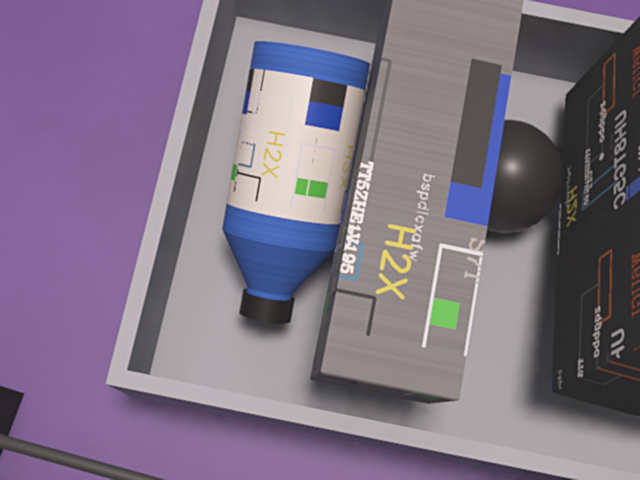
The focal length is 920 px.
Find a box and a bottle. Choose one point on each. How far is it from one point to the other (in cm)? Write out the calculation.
Box: at (419, 200), depth ≈ 44.5 cm
Bottle: at (291, 170), depth ≈ 48.0 cm
Offset in the image plane ≈ 6.5 cm
Depth offset = 48.0 − 44.5 = 3.5 cm
Distance = √(offset in the image plane² + depth offset²) = √(6.5² + 3.5²) = 7.4 cm
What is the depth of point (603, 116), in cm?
50.8
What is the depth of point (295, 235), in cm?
48.5
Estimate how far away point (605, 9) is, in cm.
61.3
